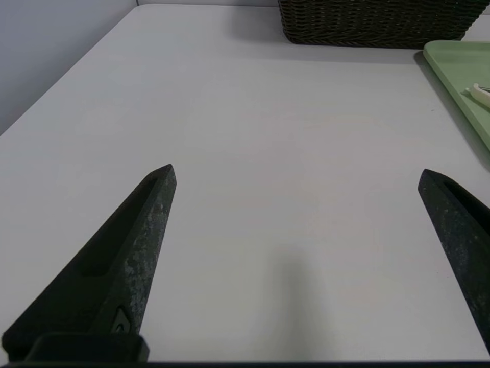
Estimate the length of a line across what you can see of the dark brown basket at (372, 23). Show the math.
True size ≈ 23.5 cm
Edge pixels: (283, 24), (471, 24)
Size in pixels = 471 − 283 = 188 px
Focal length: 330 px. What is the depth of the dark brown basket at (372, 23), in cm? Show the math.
Depth = focal length × true size ÷ size in pixels = 330 × 23.5 ÷ 188 = 41.2 cm
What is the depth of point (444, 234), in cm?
10.7
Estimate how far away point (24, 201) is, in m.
0.232
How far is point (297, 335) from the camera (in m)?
0.169
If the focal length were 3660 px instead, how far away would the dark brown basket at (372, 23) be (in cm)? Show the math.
Depth = focal length × true size ÷ size in pixels = 3660 × 23.5 ÷ 188 = 457.5 cm
